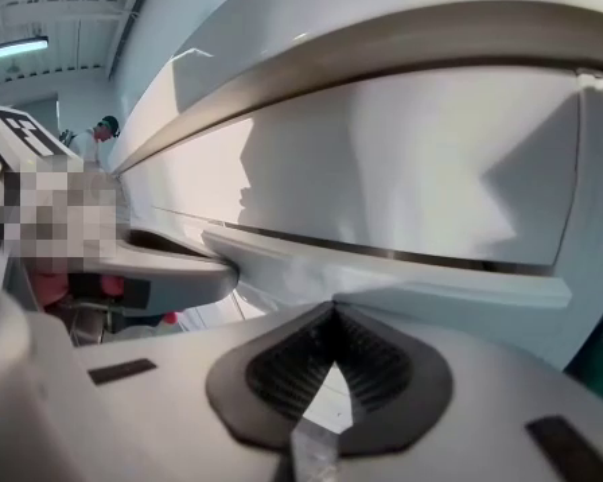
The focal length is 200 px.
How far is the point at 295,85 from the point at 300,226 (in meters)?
0.088

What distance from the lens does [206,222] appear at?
0.217m

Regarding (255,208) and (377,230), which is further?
(255,208)

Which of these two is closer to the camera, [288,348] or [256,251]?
[288,348]

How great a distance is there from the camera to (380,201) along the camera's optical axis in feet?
0.333

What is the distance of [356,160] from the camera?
0.101 m

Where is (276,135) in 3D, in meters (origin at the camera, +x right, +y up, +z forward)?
(-0.018, 0.067, 0.121)

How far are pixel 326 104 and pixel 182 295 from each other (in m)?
0.140

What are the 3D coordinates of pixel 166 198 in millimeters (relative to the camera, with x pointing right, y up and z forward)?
(-210, 57, 291)

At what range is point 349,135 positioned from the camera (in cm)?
9.7

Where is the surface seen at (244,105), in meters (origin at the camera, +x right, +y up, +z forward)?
(-0.042, 0.089, 0.119)

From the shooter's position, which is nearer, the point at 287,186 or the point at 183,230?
the point at 287,186

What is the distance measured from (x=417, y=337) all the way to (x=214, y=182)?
0.186 meters

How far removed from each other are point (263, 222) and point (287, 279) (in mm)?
49

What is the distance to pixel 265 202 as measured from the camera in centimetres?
14.7

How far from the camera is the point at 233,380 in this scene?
2.28 inches

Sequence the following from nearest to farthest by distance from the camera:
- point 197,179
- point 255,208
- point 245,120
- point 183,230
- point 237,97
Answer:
point 237,97 → point 245,120 → point 255,208 → point 197,179 → point 183,230

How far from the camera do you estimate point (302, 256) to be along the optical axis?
0.120 m

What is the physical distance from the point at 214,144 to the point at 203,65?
0.069m

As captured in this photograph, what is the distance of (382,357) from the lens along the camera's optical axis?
0.076m

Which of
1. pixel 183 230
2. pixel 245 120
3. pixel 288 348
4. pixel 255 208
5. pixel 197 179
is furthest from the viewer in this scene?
pixel 183 230

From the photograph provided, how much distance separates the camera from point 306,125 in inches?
4.22
